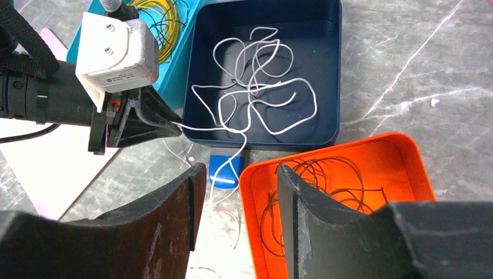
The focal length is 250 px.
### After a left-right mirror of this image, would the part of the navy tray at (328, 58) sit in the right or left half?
Left.

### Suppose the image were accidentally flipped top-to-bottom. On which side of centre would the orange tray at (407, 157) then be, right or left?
Right.

